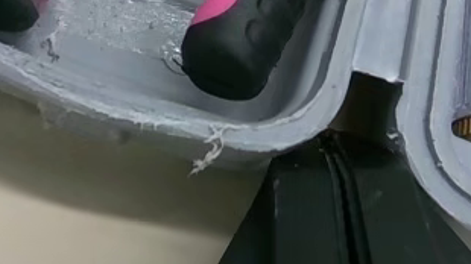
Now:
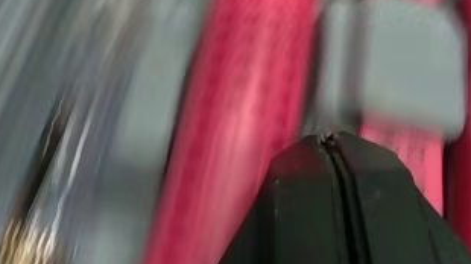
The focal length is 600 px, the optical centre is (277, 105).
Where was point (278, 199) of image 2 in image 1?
on the gripper
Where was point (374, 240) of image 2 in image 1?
on the gripper
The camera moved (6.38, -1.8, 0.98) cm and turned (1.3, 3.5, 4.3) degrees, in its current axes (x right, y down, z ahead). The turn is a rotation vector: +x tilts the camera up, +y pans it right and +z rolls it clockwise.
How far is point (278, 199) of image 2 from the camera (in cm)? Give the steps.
Same point in image 1: it moves with the camera, so can't triangulate
Estimated depth ~ 7.4 cm
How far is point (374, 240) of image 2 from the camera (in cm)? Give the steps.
Same point in image 1: it moves with the camera, so can't triangulate
Estimated depth ~ 6.5 cm
